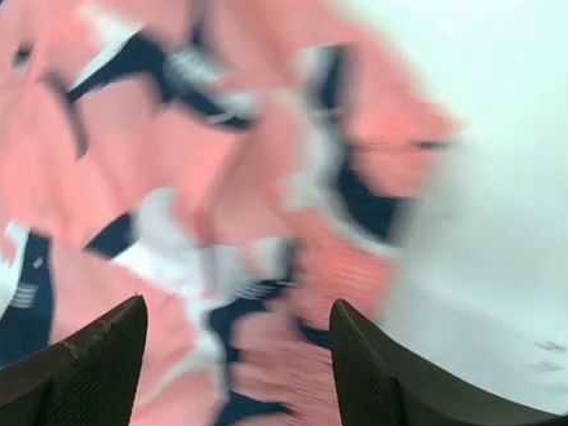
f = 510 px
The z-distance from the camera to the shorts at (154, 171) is 22.3 cm.
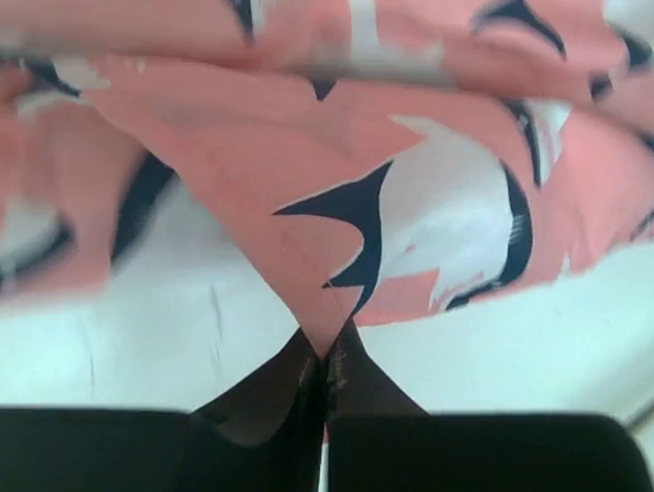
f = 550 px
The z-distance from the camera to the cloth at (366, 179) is 19.6 cm.
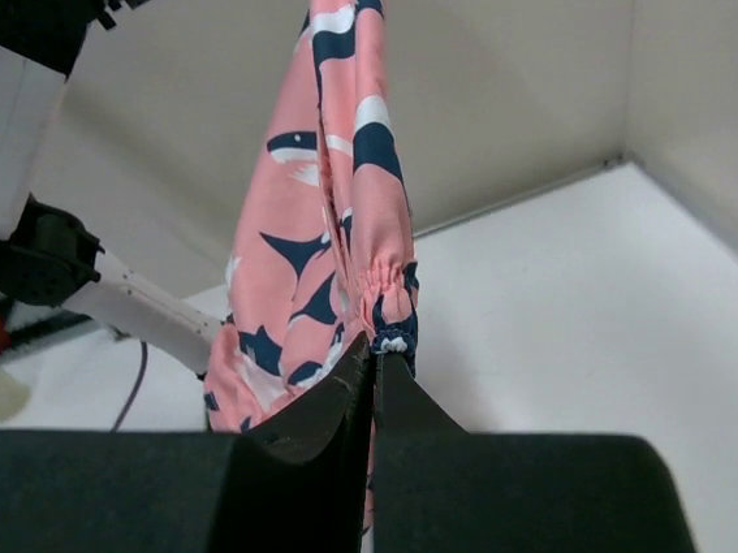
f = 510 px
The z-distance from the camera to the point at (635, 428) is 59.6 cm.
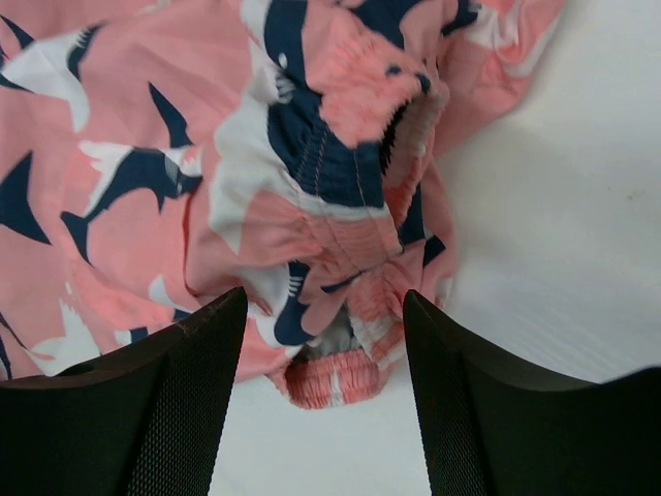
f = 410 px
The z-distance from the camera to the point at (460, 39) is 19.0 cm.
